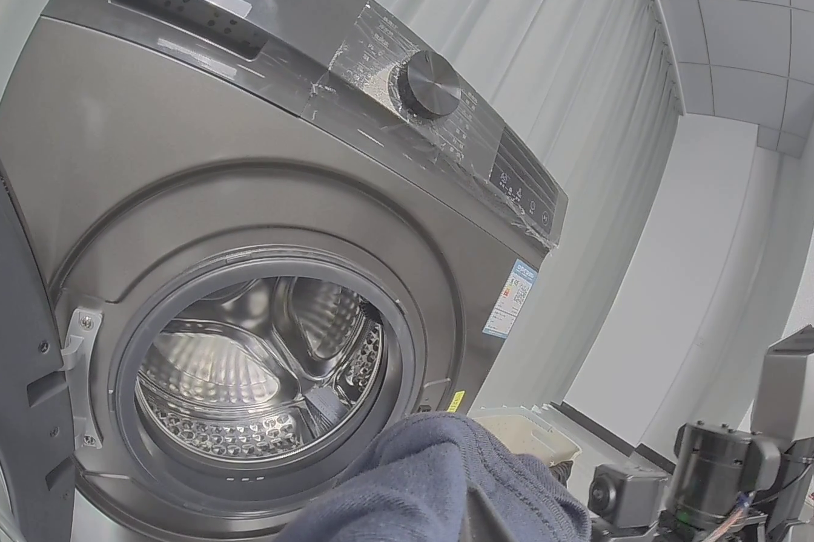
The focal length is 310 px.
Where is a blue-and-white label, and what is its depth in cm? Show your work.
Pixel: (520, 281)
Edges: (494, 335), (528, 264)
Apparent size = √((528 − 494)² + (335 − 264)²) = 79 px
True size ≈ 11.4 cm
Depth = focal length × true size / apparent size = 310 × 11.4 / 79 = 44.7 cm
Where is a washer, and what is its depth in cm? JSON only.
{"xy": [290, 233], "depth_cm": 23.8}
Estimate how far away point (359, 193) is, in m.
0.255
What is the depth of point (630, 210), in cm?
192.7
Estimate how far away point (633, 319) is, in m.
2.187
